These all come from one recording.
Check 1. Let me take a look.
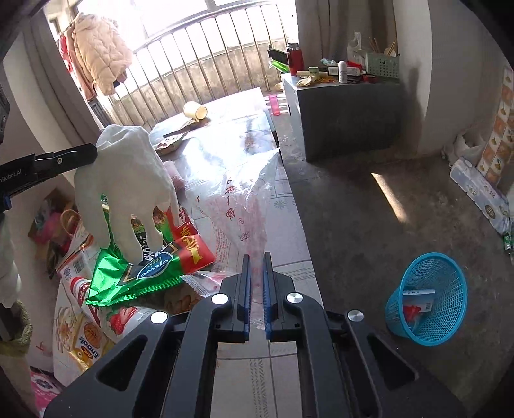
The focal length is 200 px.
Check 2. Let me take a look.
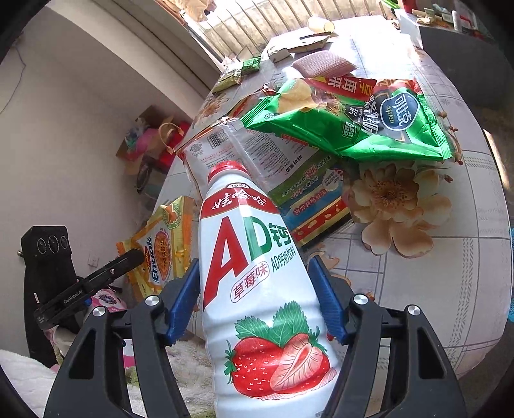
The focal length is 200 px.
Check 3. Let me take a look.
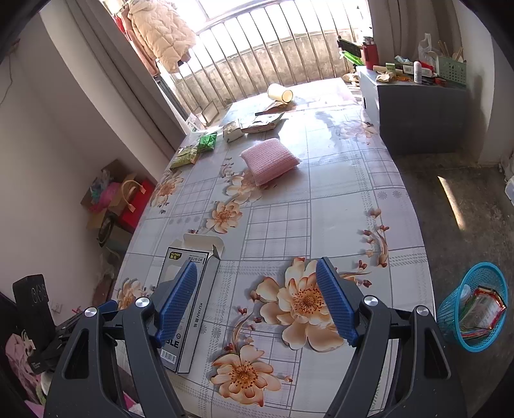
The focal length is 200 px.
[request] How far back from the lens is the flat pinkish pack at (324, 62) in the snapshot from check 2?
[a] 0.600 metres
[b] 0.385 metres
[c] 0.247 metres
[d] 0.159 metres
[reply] c
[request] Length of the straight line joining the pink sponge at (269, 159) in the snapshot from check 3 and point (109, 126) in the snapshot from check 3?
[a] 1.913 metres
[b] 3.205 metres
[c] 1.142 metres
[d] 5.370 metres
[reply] c
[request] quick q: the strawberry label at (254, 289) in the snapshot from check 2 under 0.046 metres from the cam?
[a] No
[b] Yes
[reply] a
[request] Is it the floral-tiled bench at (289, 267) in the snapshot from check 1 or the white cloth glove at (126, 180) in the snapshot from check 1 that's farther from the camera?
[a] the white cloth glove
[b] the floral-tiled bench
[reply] b
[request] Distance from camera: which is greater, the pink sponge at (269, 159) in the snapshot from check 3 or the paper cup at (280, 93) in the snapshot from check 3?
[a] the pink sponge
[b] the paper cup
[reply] b
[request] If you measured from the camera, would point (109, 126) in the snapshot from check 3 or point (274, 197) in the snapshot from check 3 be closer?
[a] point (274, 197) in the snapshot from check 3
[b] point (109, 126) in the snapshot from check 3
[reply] a
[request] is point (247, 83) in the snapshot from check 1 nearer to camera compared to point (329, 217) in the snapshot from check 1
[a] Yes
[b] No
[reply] b
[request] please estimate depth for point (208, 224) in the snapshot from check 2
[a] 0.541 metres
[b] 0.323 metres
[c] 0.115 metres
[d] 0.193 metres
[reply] c
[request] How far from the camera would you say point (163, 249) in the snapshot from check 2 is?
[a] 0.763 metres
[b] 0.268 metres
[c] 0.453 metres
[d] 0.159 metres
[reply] d
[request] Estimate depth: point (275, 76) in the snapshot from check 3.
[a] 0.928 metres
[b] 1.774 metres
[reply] b
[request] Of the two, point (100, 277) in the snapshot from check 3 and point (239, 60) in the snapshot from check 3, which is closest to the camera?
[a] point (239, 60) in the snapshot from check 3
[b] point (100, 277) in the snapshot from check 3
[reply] b
